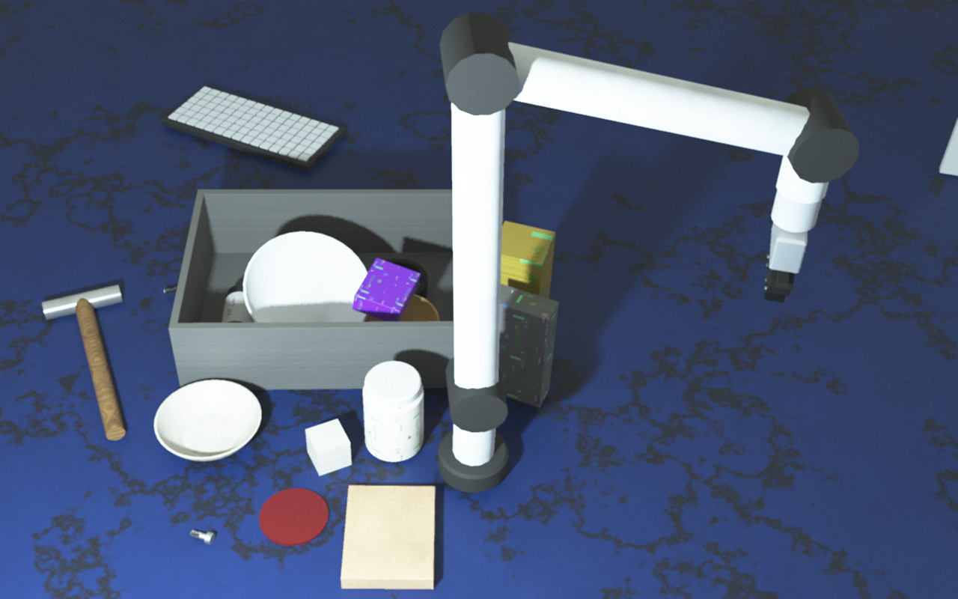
is the camera less than 70 centimeters away from the block at (328, 447)
No.
Let me know the depth of the bowl at (207, 420). A rough figure will do. Tell me briefly.
Somewhere near 161 centimeters.
camera to the hammer at (93, 348) distance pls
A rough figure will do. Answer in a sentence.
I'd say 167 centimeters.
How far from the camera would you say pixel (46, 56) is? A rough figure will do. Answer in a sentence.
Its depth is about 227 centimeters.
Estimate, in the real 3D scene, the distance from the bowl at (207, 420) to the hammer at (93, 348). A rough figure will do. Tell me briefly.
Around 21 centimeters, point to point.
depth of pixel (461, 447)
A rough figure will do. Tell me briefly.
About 151 centimeters.
